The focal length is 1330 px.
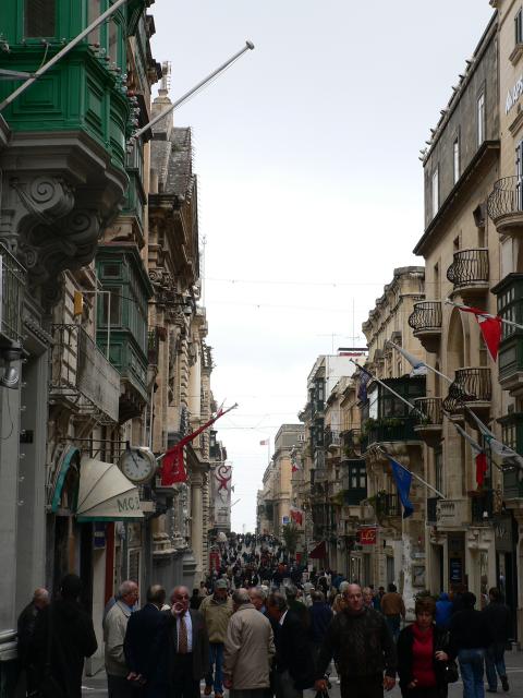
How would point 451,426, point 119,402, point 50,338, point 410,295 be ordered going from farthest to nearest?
point 410,295 → point 451,426 → point 119,402 → point 50,338

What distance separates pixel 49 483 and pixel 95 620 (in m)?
7.44

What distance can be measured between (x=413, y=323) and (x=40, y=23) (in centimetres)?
3603

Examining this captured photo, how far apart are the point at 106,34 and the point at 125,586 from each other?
6031mm

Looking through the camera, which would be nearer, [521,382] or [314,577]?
[521,382]

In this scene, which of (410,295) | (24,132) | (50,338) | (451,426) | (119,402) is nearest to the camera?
(24,132)

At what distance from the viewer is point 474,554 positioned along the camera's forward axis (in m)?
42.4

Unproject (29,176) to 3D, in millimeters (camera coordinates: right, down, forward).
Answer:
(-2291, -1709, 13109)

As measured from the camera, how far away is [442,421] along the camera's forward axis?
47062mm

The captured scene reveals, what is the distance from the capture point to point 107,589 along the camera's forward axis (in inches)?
1116

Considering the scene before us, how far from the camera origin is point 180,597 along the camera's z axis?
14148mm

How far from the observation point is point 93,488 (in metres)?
23.0

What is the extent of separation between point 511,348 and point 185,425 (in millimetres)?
21420

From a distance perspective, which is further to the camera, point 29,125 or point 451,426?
point 451,426

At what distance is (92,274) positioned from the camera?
25078 mm

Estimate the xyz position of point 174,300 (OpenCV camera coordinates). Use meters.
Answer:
(-2.89, -1.62, 44.19)

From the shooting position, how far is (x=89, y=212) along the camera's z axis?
14.3m

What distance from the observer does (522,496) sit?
108 feet

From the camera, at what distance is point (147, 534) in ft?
128

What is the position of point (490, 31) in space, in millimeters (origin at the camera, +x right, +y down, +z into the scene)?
(6908, -9566, 39906)

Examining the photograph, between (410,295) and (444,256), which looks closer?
(444,256)

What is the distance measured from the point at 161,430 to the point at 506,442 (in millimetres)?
12317

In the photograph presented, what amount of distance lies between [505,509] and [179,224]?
14.3 meters
